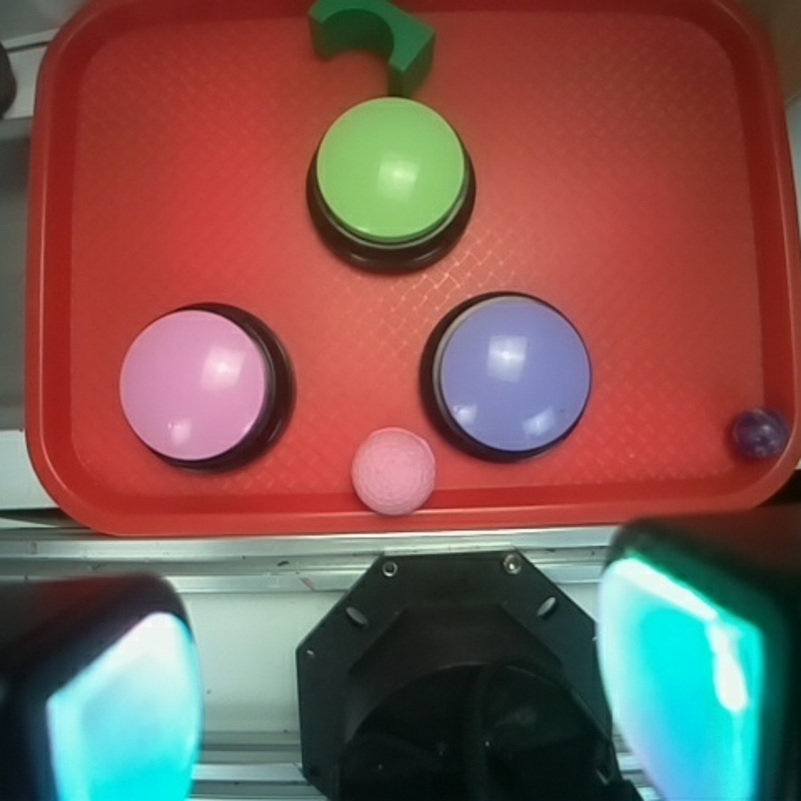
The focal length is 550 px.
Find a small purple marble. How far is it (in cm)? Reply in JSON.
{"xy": [755, 434], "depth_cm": 27.6}
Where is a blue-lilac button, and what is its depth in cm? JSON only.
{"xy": [506, 374], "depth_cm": 25.6}
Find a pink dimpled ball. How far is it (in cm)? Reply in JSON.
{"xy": [392, 469], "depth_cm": 26.0}
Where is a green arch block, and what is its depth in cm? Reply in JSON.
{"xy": [371, 34], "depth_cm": 28.3}
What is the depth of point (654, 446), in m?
0.287
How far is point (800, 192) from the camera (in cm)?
29.6
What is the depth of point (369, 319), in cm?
28.8
